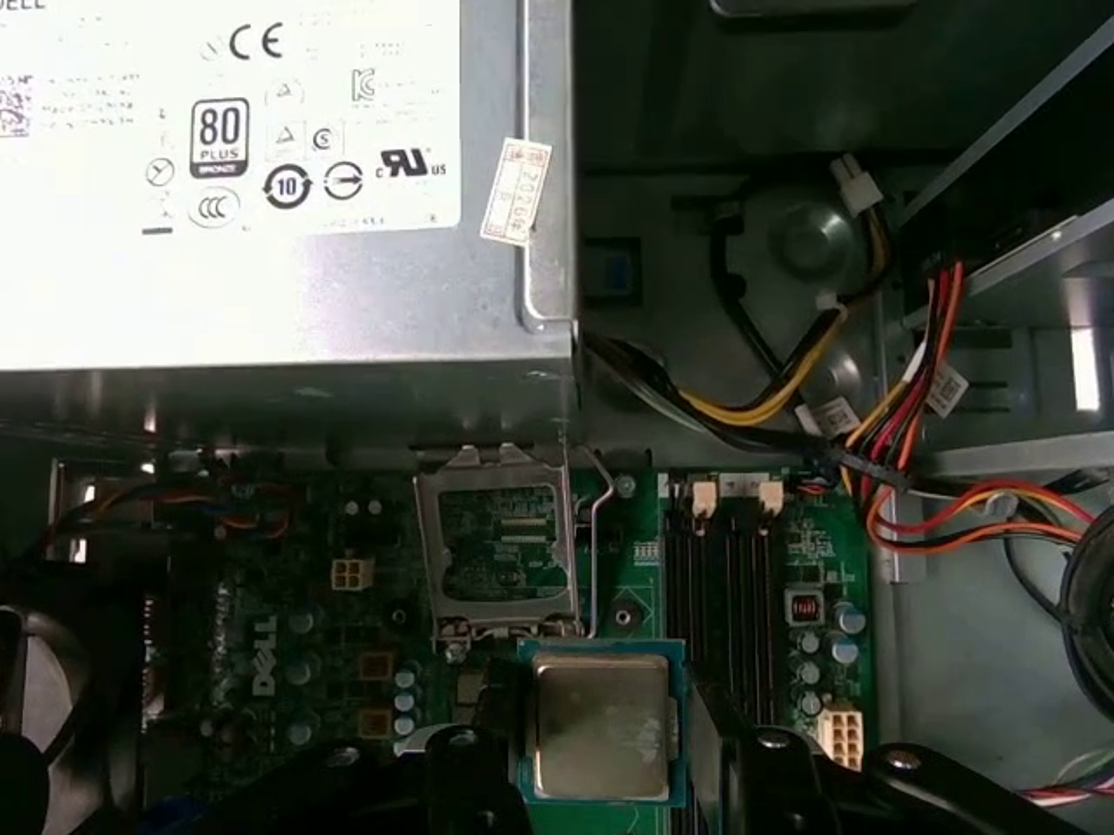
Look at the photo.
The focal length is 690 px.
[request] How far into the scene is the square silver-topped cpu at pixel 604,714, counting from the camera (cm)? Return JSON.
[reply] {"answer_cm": 15.0}
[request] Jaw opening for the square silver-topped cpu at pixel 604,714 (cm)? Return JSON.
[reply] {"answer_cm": 3.0}
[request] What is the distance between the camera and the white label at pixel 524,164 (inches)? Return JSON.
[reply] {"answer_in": 3.8}
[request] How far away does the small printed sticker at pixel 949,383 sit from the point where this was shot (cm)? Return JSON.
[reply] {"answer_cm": 20.1}
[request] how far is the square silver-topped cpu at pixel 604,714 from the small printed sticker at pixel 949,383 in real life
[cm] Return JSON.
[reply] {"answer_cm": 13.9}
